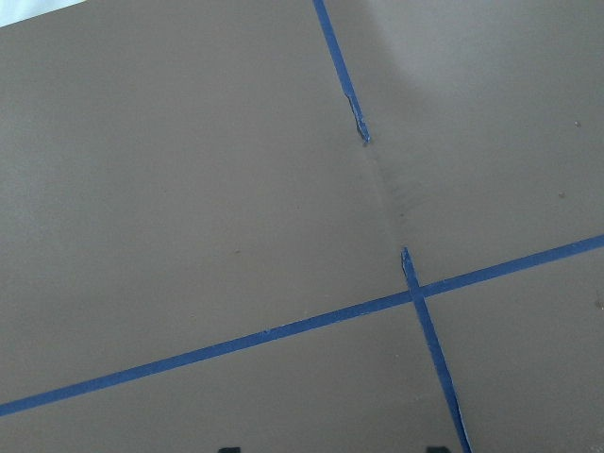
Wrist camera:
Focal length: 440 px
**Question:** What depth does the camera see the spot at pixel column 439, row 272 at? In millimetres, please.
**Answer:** 385

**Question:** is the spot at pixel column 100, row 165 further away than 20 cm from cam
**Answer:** yes

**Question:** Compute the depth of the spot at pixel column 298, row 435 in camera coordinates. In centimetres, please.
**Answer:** 36.7

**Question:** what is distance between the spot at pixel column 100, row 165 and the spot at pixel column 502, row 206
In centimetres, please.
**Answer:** 38.4

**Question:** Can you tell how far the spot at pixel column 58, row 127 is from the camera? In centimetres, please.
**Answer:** 44.8

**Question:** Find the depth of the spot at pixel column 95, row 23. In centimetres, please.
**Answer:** 47.1

